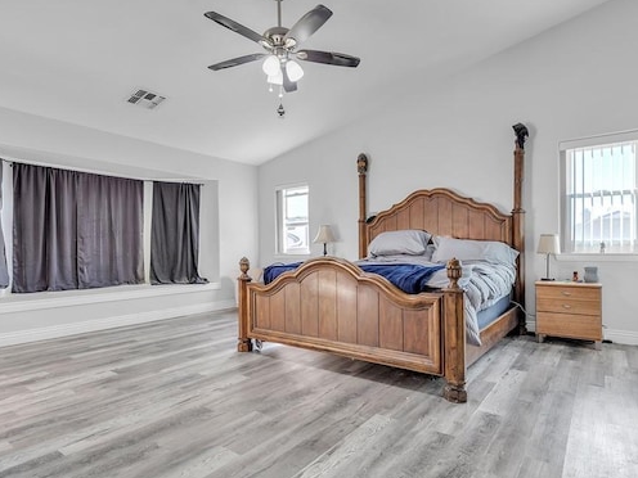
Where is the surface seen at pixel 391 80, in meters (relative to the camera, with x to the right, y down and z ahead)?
(0.83, -1.80, 4.60)

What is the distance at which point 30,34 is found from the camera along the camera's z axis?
3.04m

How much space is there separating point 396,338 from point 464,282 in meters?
0.61

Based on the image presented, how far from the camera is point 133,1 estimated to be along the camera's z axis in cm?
293

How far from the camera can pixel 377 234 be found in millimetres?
5164

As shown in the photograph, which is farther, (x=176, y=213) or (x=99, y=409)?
(x=176, y=213)

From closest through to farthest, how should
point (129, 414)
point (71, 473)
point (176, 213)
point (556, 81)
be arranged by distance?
1. point (71, 473)
2. point (129, 414)
3. point (556, 81)
4. point (176, 213)

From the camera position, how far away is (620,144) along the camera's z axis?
383 cm

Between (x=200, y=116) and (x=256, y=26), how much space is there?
1.57 meters

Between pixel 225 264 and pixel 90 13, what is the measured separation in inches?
149

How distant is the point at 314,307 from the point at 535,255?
2.54m

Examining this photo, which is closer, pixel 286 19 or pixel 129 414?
pixel 129 414

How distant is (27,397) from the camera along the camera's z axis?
102 inches

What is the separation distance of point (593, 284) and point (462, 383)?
2048mm

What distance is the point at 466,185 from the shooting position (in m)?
4.64

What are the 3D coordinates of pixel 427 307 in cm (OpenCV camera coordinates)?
(71, 45, 259)

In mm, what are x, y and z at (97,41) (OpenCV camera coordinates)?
(-1752, -1559, 3234)

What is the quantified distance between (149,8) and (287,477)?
322cm

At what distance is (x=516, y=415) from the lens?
86.7 inches

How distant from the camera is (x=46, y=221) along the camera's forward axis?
4.86m

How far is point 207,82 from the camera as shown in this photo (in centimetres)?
408

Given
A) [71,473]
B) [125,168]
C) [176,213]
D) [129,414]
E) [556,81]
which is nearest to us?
[71,473]

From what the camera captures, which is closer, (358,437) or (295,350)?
(358,437)
